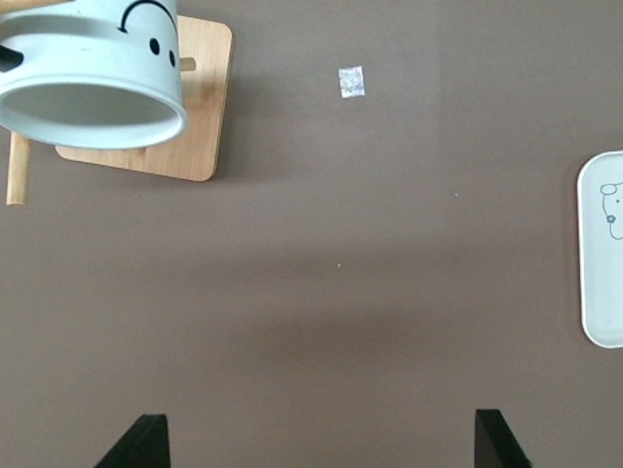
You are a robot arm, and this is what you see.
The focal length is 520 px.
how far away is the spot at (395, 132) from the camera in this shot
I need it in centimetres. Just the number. 54
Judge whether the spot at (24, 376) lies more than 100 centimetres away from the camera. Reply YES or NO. NO.
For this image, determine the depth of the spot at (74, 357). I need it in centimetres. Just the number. 59
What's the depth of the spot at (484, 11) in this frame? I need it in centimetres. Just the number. 52
